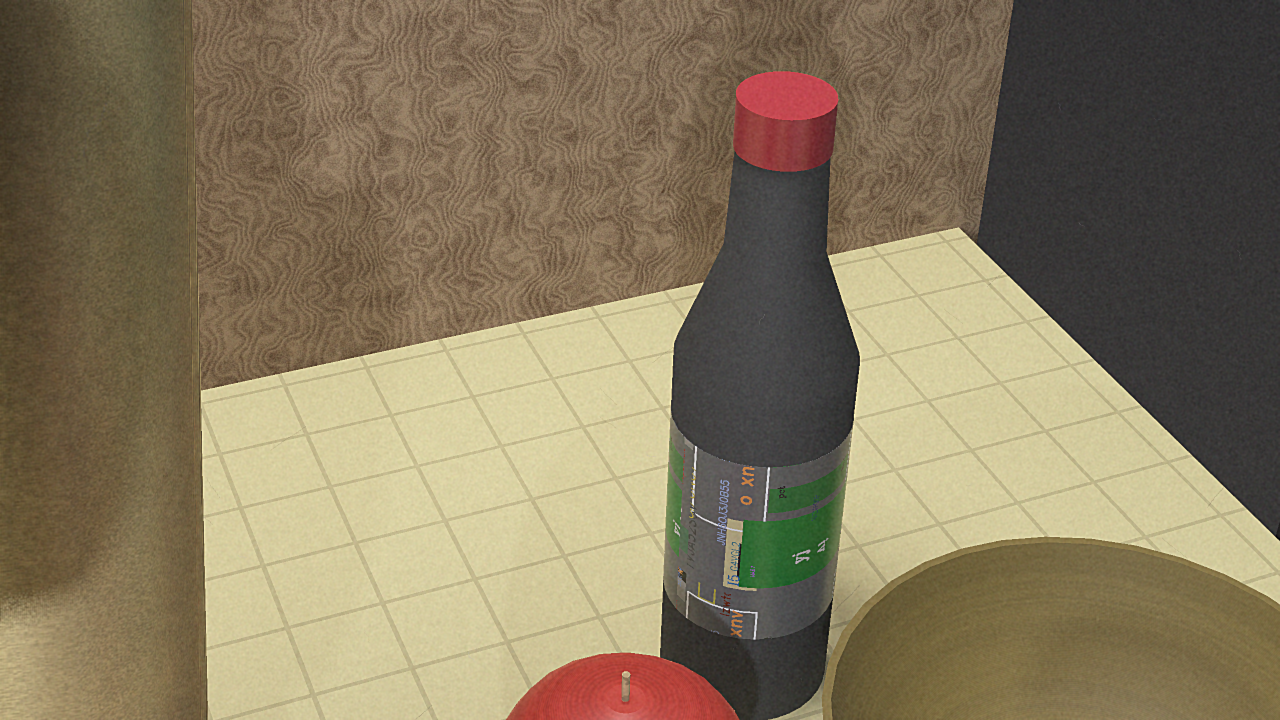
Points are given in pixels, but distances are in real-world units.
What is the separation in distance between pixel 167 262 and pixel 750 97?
0.808 feet

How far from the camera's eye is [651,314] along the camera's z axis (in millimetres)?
878

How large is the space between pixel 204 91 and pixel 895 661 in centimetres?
34.0

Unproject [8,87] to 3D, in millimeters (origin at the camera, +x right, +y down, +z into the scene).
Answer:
(-105, -45, 320)

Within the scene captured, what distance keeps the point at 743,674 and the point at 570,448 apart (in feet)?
0.543

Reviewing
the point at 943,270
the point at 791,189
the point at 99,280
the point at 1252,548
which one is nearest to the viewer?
the point at 99,280

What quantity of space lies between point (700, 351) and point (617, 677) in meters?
0.104

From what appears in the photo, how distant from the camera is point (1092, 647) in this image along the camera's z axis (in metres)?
0.682

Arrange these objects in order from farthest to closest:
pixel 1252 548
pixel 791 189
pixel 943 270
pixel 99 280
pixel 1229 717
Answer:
pixel 943 270, pixel 1252 548, pixel 1229 717, pixel 791 189, pixel 99 280

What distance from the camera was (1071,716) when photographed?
675 mm

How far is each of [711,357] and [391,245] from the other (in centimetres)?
26.0

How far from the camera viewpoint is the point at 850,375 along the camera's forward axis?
0.607 meters

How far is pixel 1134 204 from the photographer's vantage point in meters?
2.339

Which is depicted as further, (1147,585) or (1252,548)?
(1252,548)

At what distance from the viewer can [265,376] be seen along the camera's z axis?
832 mm

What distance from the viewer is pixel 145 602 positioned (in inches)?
14.76

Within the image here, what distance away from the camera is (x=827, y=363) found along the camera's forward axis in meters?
0.598

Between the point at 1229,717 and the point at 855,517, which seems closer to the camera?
the point at 1229,717

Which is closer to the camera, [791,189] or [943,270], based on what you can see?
[791,189]

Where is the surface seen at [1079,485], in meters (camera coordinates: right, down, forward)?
(0.179, 0.051, 0.787)

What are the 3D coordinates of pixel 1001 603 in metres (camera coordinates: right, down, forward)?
(0.128, 0.086, 0.681)

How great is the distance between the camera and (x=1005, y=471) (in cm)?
79.3

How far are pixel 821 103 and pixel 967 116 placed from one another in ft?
1.190
